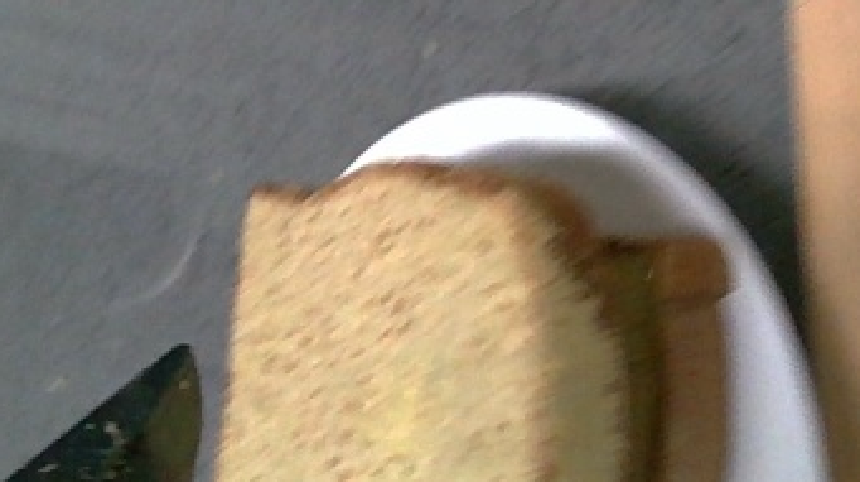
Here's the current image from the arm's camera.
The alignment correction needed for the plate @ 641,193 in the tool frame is 23 mm to the right and 46 mm down.
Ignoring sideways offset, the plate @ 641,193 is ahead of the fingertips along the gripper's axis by 106 mm.
